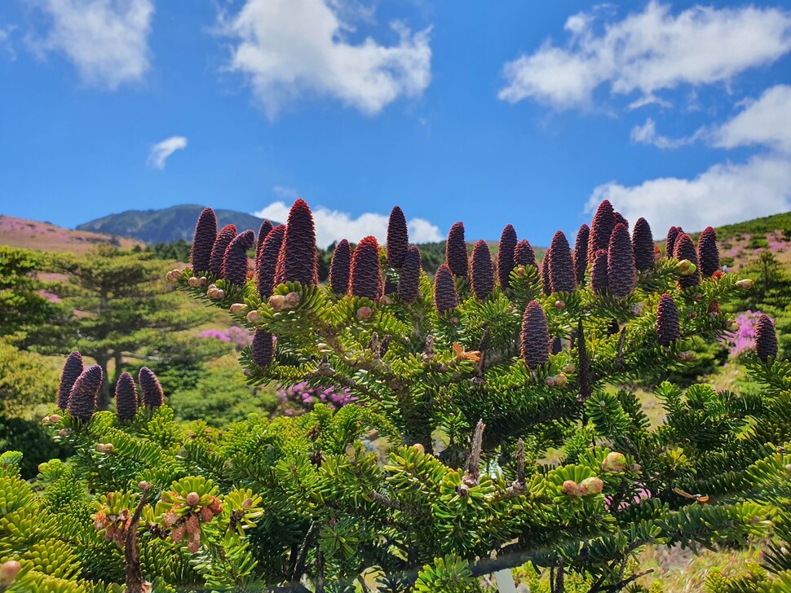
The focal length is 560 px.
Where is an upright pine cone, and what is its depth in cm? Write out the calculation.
Pixel: (298, 248)
Edge pixels: (297, 281), (301, 198)
Size in pixels = √((301 - 297)² + (281 - 198)²) = 83 px
True size ≈ 5.7 cm
Depth = focal length · true size / size in pixels = 560 · 5.7 / 83 = 38.5 cm
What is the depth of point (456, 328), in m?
0.422
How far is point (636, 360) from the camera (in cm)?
42.3
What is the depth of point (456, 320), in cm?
41.9
